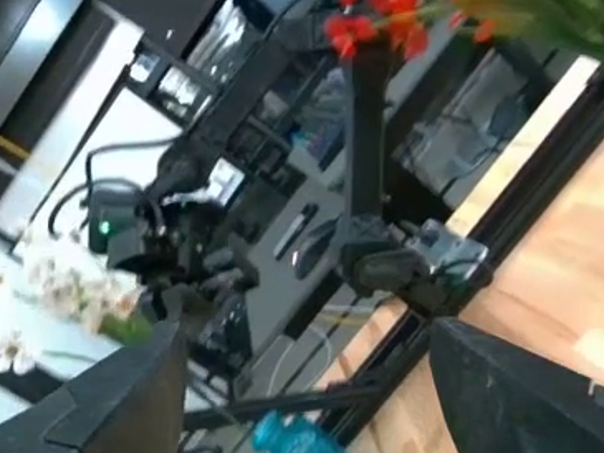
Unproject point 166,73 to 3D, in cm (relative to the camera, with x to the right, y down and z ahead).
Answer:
(-82.1, -92.1, 322.6)

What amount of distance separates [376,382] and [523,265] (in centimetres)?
21.9

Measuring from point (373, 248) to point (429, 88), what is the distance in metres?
0.425

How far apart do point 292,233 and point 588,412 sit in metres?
1.187

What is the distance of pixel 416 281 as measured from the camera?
64.4cm

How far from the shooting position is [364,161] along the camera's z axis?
2.042 feet

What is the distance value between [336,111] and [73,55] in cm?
255.5

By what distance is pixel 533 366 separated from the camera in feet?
0.272

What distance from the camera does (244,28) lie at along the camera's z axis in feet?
10.648

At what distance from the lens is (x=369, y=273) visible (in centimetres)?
61.9

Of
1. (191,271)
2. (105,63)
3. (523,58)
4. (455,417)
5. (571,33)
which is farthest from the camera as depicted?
(105,63)

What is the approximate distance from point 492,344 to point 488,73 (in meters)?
3.590

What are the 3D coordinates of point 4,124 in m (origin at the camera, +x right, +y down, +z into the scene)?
(-1.776, -0.607, 3.106)

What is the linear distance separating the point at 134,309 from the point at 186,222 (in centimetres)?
11.0

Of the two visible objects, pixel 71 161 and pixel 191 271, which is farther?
pixel 71 161

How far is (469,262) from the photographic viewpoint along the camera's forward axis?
2.138 feet

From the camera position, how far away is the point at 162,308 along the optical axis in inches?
20.71

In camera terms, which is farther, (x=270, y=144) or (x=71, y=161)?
(x=270, y=144)

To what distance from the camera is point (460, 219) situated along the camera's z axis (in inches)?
31.24

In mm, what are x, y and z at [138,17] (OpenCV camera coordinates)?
(-963, -1225, 3133)

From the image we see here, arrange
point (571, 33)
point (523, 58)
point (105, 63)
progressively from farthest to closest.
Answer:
point (105, 63) → point (523, 58) → point (571, 33)

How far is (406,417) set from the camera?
607 mm

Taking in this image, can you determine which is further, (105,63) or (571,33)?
(105,63)
